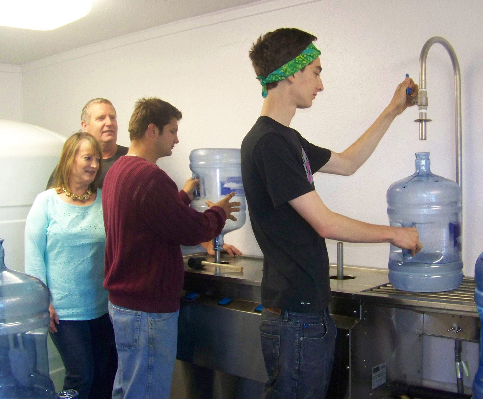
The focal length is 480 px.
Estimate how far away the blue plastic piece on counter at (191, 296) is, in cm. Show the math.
Edge pixels: (185, 299), (198, 293)
Physical span ≈ 6.2 cm
Span in the image = √((198 - 185)² + (299 - 293)²) = 14 px
Distance = focal length × physical span / span in the image = 480 × 6.2 / 14 = 212.6 cm
